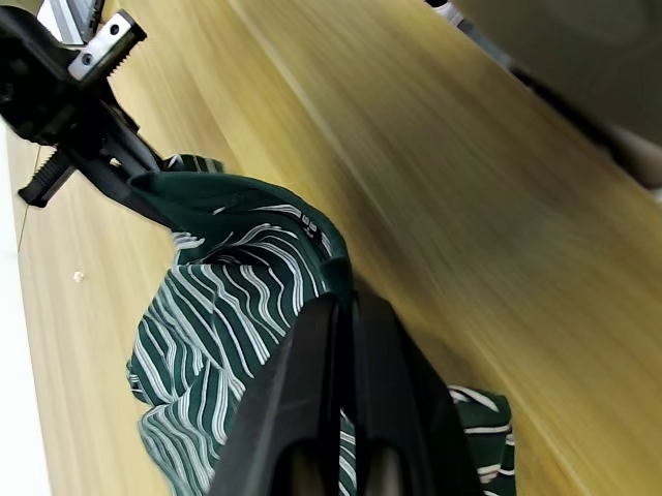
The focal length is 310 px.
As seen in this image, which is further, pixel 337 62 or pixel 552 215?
pixel 337 62

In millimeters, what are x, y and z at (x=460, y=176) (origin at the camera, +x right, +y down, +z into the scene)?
(73, -53, 180)

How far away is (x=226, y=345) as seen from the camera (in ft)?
0.723

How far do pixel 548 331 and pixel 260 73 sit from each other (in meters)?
0.299

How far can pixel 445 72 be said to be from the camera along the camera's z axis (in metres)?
0.189

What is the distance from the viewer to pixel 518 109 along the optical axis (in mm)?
165

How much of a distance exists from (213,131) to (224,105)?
0.091ft

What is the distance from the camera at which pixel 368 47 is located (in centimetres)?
22.1

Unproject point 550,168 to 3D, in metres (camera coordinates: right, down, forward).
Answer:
(0.107, -0.050, 0.155)

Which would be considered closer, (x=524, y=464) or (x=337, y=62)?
(x=524, y=464)

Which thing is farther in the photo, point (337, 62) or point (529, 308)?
point (337, 62)

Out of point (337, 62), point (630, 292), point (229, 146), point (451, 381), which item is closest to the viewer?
point (630, 292)

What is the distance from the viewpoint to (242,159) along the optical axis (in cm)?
29.1

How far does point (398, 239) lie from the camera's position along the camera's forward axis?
0.651ft

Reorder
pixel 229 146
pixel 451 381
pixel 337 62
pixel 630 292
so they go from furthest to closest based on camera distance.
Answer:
pixel 229 146 → pixel 337 62 → pixel 451 381 → pixel 630 292

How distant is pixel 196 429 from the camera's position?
24.5cm

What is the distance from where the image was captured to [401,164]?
201mm

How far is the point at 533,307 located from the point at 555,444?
2.53 inches

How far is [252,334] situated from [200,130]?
0.801 ft

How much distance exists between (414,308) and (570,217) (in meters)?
0.090

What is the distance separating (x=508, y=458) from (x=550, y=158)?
0.146 m

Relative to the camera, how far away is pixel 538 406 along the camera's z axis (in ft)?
0.497

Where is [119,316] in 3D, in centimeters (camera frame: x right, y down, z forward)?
(-29.2, 6.5, 42.6)
